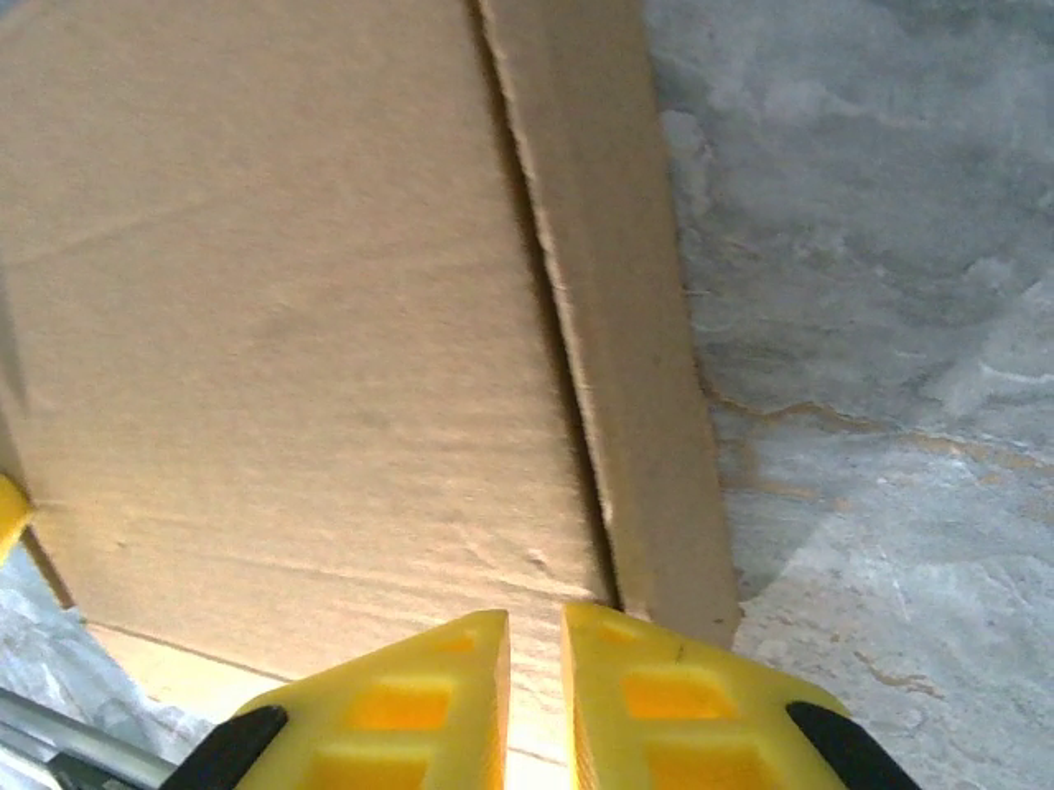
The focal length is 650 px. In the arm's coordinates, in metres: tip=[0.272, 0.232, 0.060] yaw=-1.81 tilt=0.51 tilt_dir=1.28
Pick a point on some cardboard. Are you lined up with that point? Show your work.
Cardboard: pixel (353, 387)
Going straight down, the gripper lands at: (565, 599)
Error right in the image ~ -0.039 m
Error up in the image ~ 0.029 m
Image right, in the arm's axes = (cos(yaw), sin(yaw)) = (cos(-1.81), sin(-1.81)) = (-0.237, -0.972)
Image up, in the arm's axes = (-sin(yaw), cos(yaw)) = (0.972, -0.237)
Move = error right * image right + error up * image up = -0.039 * (-0.237, -0.972) + 0.029 * (0.972, -0.237) = (0.037, 0.031) m
New position = tip + move = (0.272, 0.232) + (0.037, 0.031) = (0.309, 0.263) m
Distance to move = sqrt(0.037**2 + 0.031**2) = 0.048 m
Lined up (within 0.02 m)? 0.048 >= 0.02, so no
